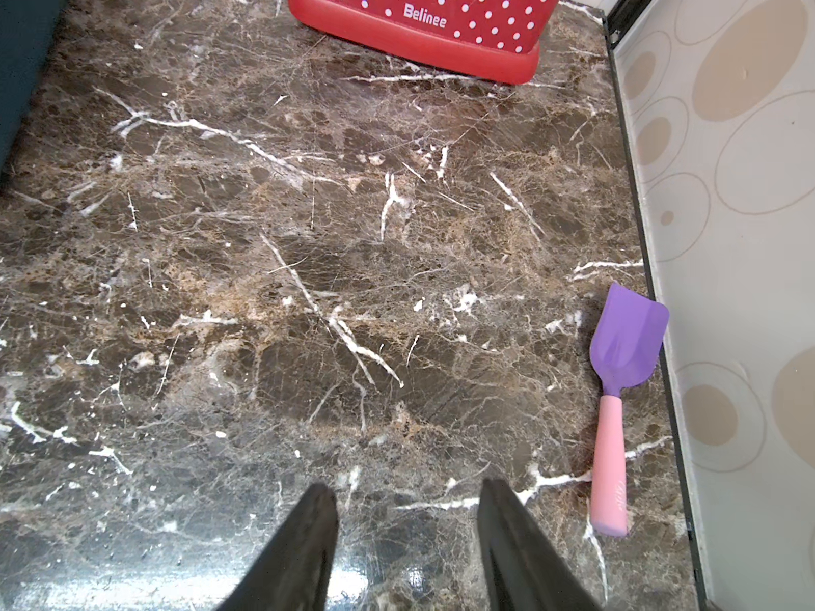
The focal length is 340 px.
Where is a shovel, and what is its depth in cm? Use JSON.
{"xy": [628, 336], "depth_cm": 31.9}
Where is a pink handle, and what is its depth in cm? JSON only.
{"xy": [608, 505], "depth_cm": 26.5}
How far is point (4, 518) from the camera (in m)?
0.215
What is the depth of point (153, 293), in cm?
26.8
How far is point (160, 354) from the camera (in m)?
0.257
